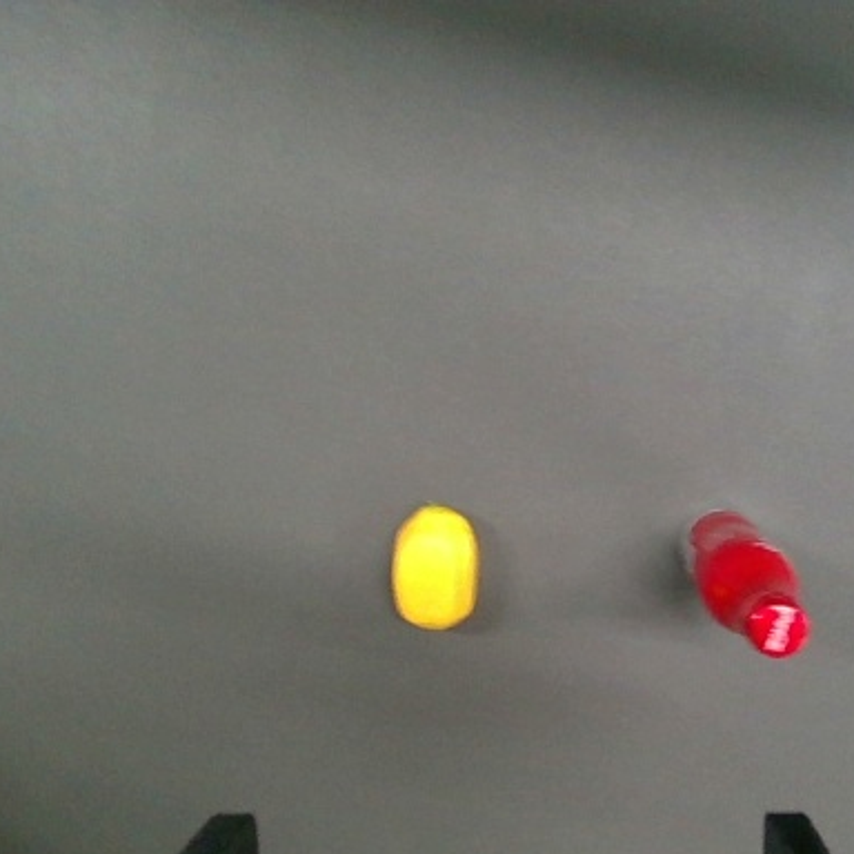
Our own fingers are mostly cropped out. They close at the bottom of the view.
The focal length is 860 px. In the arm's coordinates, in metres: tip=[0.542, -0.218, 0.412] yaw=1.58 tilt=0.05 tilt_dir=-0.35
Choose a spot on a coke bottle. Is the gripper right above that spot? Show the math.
Coke bottle: at (746, 579)
Where the gripper would land: (554, 503)
Error right in the picture: about 0.099 m
Error up in the picture: about -0.020 m
Picture right, in the arm's axes = (cos(yaw), sin(yaw)) = (cos(1.58), sin(1.58)) = (-0.009, 1.000)
Picture up, in the arm's axes = (-sin(yaw), cos(yaw)) = (-1.000, -0.009)
Move = error right * picture right + error up * picture up = 0.099 * (-0.009, 1.000) + (-0.020) * (-1.000, -0.009) = (0.019, 0.099) m
New position = tip + move = (0.542, -0.218) + (0.019, 0.099) = (0.561, -0.119) m
Distance to move = sqrt(0.019^2 + 0.099^2) = 0.101 m
Lined up (within 0.02 m)? 0.101 >= 0.02, so no
